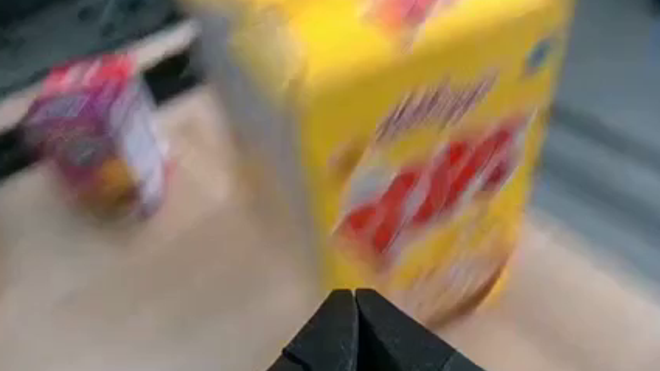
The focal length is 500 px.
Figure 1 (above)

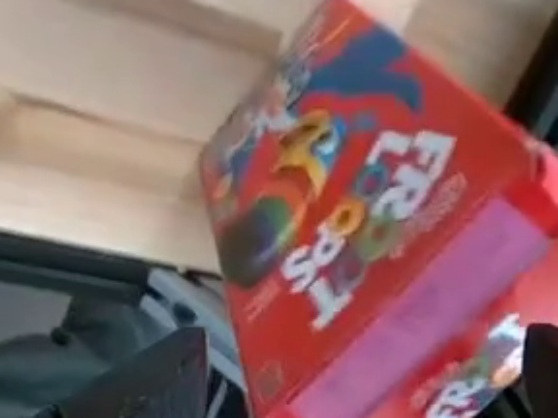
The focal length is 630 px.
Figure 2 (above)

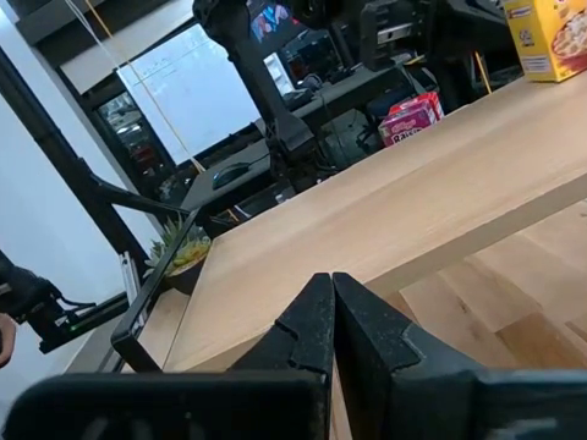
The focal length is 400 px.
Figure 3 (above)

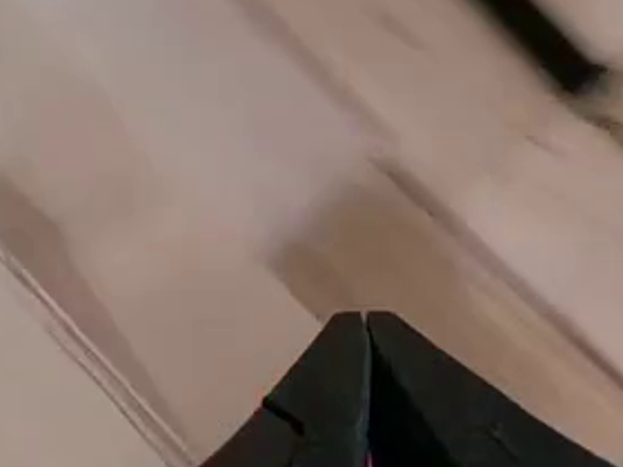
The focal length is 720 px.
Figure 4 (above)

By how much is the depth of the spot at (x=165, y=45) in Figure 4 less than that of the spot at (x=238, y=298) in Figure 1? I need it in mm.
41 mm

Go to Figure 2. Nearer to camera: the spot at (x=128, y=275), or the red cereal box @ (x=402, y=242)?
the red cereal box @ (x=402, y=242)

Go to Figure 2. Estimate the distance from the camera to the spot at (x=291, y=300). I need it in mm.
116 mm

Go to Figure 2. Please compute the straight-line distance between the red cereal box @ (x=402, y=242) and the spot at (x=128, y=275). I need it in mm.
148 mm

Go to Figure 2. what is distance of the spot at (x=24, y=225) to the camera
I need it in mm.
214 mm

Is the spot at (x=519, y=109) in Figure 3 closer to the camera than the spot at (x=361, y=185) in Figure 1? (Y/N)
N

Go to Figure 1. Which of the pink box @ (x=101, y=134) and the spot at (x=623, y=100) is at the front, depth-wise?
the pink box @ (x=101, y=134)

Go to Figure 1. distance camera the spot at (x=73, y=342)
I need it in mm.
203 mm

